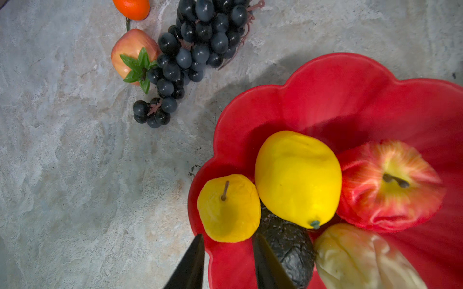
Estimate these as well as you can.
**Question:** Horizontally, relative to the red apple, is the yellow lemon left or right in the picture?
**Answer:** left

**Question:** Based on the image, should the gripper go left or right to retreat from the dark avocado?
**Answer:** left

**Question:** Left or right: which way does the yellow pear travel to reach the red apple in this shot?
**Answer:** right

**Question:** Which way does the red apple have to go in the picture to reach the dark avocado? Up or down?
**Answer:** down

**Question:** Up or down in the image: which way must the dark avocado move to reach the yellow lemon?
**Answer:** up

